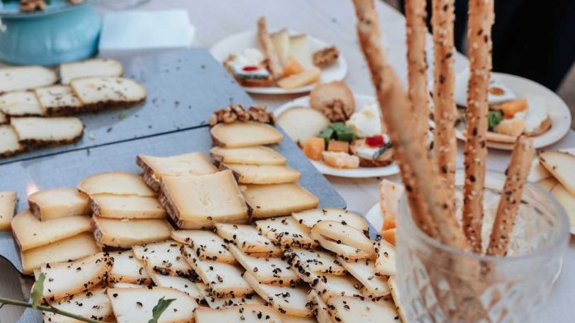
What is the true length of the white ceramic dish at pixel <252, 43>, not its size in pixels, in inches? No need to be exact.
approx. 6in
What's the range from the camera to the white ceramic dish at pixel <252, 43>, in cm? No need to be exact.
approx. 116cm
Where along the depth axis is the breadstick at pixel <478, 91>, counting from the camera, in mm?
approx. 649mm
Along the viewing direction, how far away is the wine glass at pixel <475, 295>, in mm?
approx. 611mm
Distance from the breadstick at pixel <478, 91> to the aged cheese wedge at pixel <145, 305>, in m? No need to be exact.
approx. 0.25m
